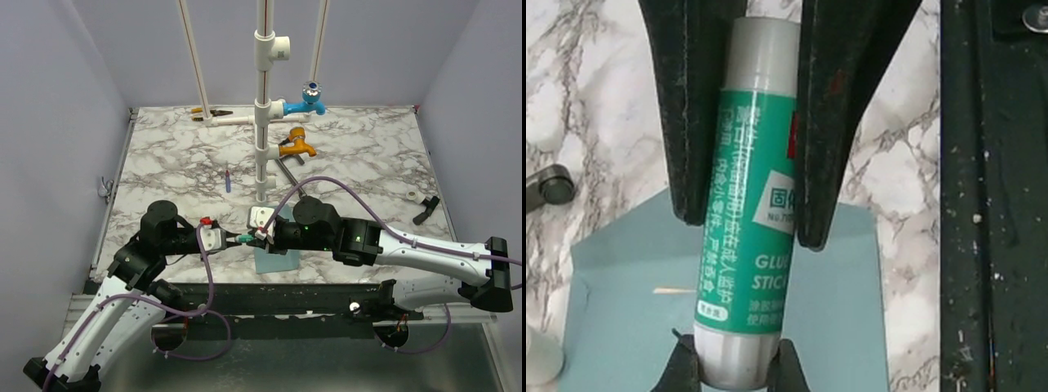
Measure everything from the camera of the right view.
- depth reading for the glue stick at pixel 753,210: 11.5 cm
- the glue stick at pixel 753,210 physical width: 1.7 cm
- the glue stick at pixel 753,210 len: 7.4 cm
